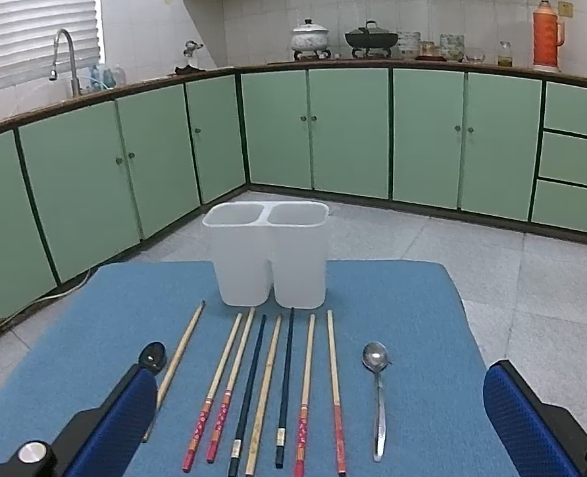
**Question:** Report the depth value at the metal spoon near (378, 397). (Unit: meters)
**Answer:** 0.370 meters

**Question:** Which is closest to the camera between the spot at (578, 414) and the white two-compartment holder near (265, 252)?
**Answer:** the white two-compartment holder near (265, 252)

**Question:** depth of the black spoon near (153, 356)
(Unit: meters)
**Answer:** 0.427 meters

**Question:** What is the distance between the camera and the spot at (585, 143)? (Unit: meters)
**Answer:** 1.427 meters

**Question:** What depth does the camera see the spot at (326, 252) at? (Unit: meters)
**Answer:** 0.491 meters

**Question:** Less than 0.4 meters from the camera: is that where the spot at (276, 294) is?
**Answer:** no

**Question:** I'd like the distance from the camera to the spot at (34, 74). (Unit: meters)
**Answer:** 1.666 meters

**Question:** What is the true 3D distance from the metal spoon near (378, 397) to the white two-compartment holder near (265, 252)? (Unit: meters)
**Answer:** 0.224 meters

